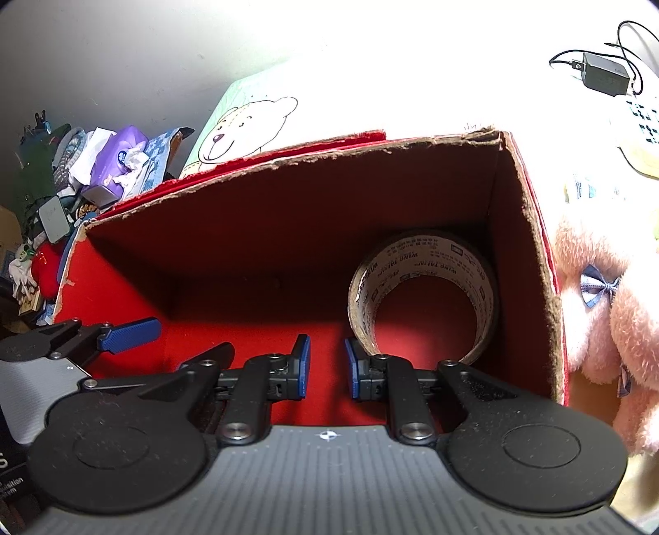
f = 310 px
Find the distance between the purple tissue pack located at 120,155 and the camera.
Answer:
47.4 cm
How far does point 121,49 lie from the point of view of this shot?
Answer:
39.1 cm
Order point 197,394 and point 460,228 by distance to the camera: which is closest?
Answer:
Point 197,394
How far away does point 99,351 sit from the point where this was shot?
Answer:
15.0 cm
Compared with point 407,431, is point 204,44 farther from the camera? Reply YES or NO.
Answer:
YES
Report the depth value at point 230,427.
Answer:
5.7 cm
